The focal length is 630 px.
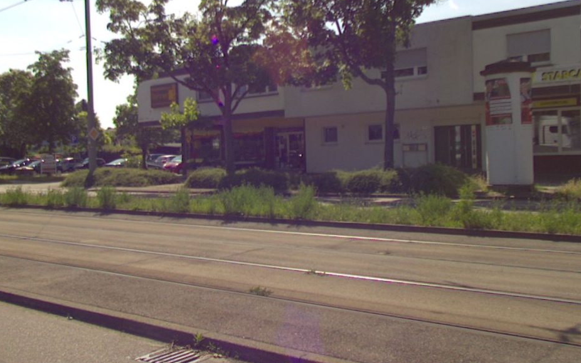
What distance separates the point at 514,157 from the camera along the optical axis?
20769 millimetres

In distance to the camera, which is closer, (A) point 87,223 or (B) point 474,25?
(A) point 87,223

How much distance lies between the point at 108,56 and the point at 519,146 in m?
15.9

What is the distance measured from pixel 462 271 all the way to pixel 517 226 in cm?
334

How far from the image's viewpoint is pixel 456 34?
28467mm

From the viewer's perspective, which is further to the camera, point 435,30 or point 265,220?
point 435,30

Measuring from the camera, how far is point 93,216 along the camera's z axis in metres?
15.9

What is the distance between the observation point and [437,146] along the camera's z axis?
31.8 metres

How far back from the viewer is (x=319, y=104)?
1287 inches

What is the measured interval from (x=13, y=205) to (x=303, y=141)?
1055 inches

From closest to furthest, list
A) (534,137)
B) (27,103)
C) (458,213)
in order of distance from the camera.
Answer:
(458,213), (534,137), (27,103)

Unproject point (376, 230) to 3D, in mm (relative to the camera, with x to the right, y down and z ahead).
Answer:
(1534, 863, 11659)

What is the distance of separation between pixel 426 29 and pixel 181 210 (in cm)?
1851

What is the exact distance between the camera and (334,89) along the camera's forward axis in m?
32.1

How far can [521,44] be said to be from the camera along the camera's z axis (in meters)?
27.3

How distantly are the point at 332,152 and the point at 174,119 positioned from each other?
349 inches

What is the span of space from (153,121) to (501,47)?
2181cm

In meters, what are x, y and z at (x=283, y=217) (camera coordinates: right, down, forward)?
(-0.18, 0.71, 13.12)

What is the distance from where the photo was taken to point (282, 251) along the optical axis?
31.3 ft

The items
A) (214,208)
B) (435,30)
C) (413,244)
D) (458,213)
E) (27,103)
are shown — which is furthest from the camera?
(27,103)

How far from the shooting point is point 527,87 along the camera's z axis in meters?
20.8

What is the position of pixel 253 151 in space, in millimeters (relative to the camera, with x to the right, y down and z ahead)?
(-2728, -2100, 44800)

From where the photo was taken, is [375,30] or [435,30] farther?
[435,30]
